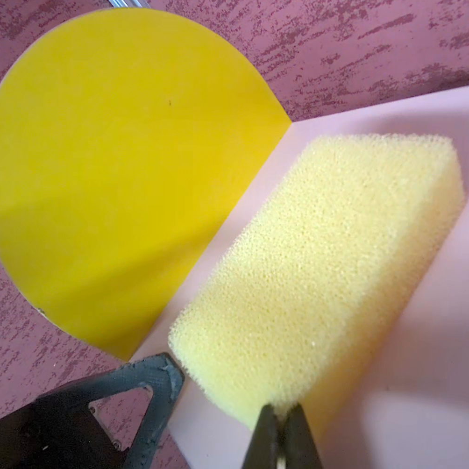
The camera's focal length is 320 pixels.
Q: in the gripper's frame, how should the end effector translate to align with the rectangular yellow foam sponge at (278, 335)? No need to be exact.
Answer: 0 centimeters right; 2 centimeters up
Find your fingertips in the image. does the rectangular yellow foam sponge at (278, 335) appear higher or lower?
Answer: higher
